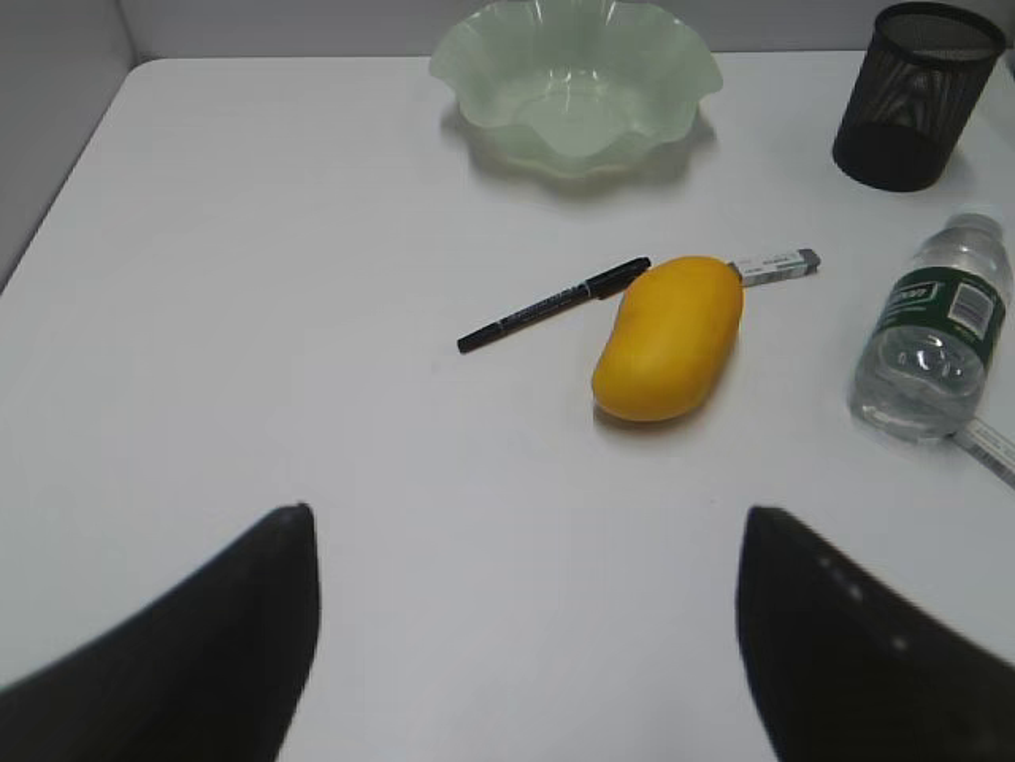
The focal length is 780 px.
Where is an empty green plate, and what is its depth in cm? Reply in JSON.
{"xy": [574, 83], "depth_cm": 65.7}
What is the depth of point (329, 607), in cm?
36.3
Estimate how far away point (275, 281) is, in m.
0.508
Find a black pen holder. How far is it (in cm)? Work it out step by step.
Pixel: (915, 97)
Opposite edges: (859, 67), (966, 123)
Span in pixels = √((966 - 859)² + (123 - 67)²) = 121 px
Real span ≈ 7.9 cm
Distance from the camera = focal length · real span / span in pixels = 780 · 7.9 / 121 = 50.9 cm
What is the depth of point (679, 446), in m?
0.422
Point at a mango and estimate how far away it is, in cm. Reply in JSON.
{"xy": [670, 337], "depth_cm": 40.1}
